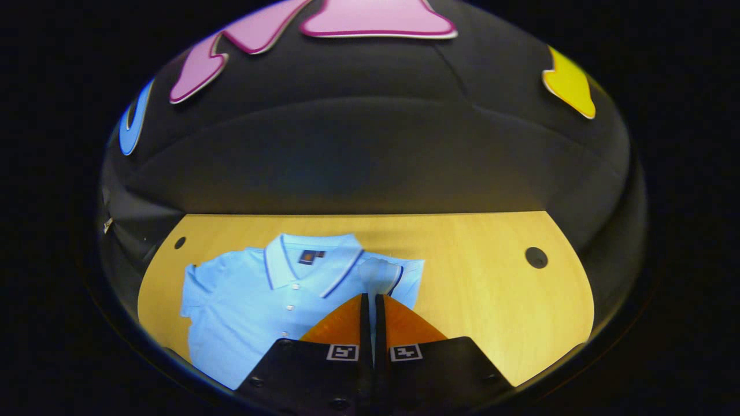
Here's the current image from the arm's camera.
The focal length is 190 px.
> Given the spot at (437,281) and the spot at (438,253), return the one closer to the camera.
the spot at (437,281)
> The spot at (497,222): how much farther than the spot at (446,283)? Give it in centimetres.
6.6 cm
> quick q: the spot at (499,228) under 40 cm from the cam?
yes
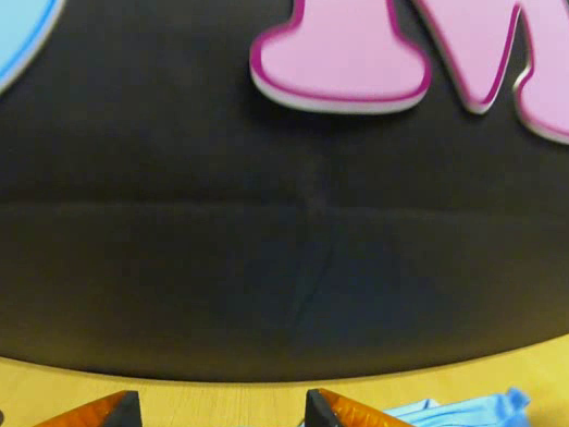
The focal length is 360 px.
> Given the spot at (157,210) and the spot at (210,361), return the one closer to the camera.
the spot at (157,210)
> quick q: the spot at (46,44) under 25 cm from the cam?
yes
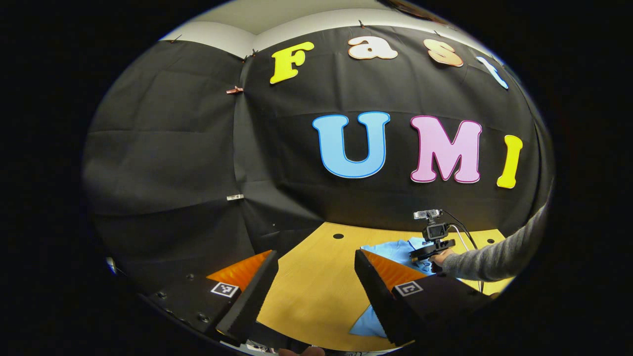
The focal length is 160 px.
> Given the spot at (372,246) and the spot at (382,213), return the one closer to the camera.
the spot at (372,246)
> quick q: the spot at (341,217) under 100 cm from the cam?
yes
